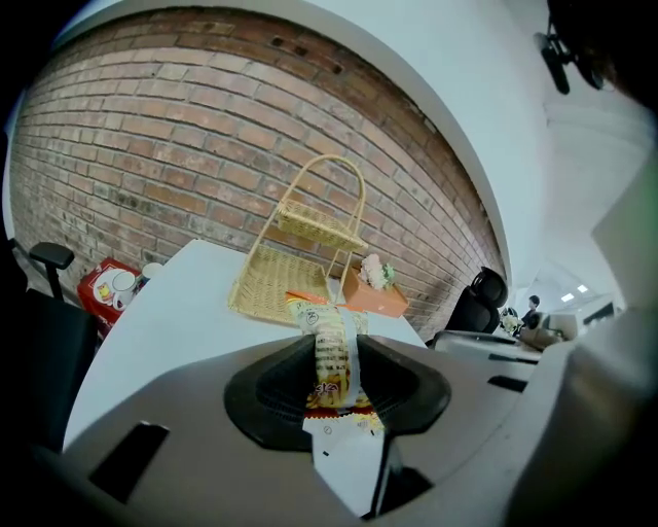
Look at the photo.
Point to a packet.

column 331, row 345

